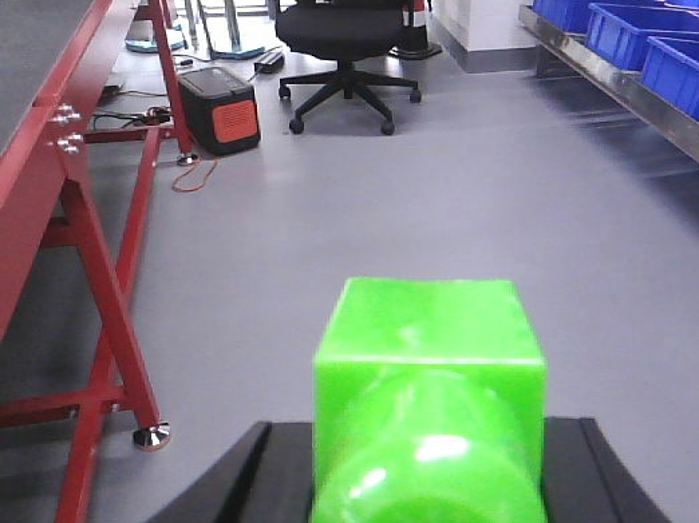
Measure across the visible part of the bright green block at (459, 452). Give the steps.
Real span: about 3.2 cm
Edge pixels: (316, 452), (541, 452)
Span in the image = 541 - 316 = 225 px
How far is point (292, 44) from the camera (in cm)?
253.7
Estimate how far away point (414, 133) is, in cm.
275.2
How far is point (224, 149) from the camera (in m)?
2.527
